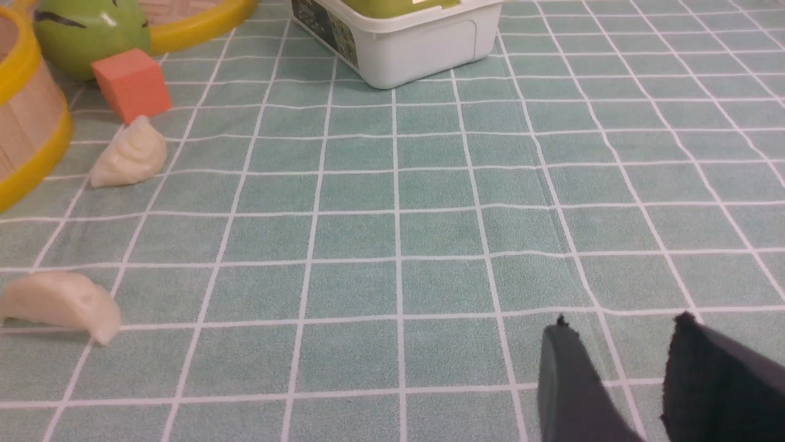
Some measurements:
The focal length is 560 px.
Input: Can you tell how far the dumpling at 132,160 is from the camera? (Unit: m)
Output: Roughly 0.344 m.
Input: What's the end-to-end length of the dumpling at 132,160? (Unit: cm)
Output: 4.7 cm, roughly.
